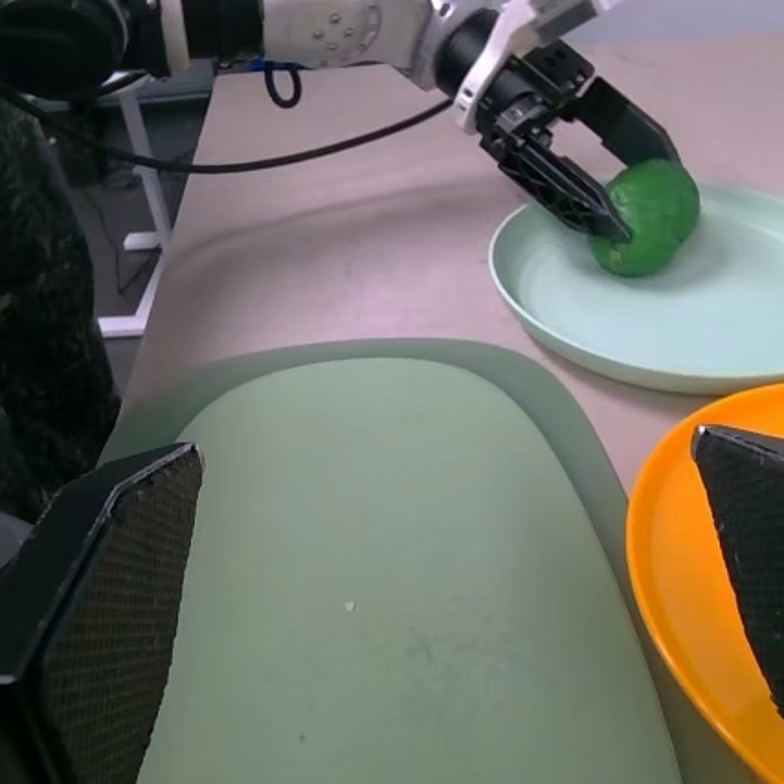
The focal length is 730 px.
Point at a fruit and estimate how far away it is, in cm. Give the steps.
Location: (656, 191)
Opposite edges: (630, 277), (666, 161)
Size in the image = √((666 − 630)² + (277 − 161)²) = 121 px
Physical size ≈ 6.5 cm
Depth = focal length × physical size ÷ size in the image = 730 × 6.5 ÷ 121 = 39.2 cm
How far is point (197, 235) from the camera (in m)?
0.464
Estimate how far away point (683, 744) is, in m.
0.204
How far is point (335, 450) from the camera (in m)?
0.301
